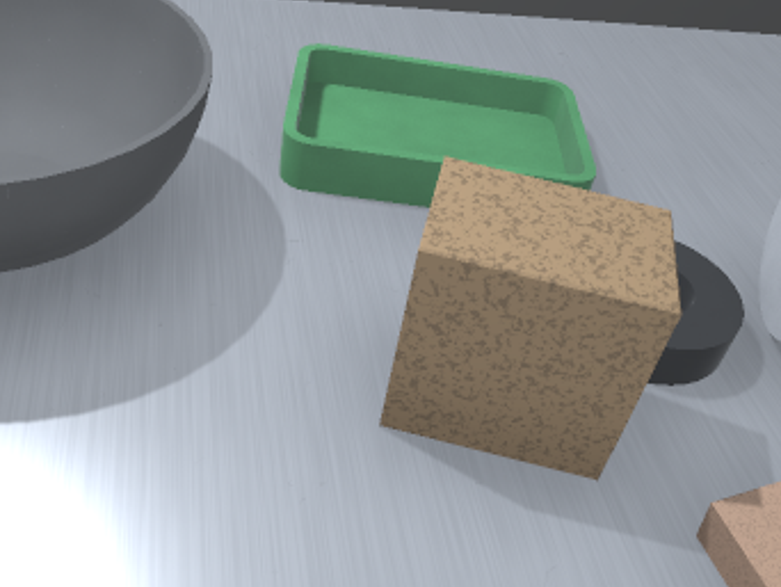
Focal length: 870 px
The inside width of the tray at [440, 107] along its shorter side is 8.3 centimeters.
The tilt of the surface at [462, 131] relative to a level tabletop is 0 degrees.
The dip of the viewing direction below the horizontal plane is 41 degrees.
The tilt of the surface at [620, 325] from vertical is 0 degrees.
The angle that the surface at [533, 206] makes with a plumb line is 90 degrees.
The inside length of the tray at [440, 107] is 12.8 centimeters.
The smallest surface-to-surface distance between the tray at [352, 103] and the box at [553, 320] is 7.8 centimeters.
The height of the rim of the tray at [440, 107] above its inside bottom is 1.9 centimeters.
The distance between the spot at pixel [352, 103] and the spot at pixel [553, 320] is 22.2 centimeters.
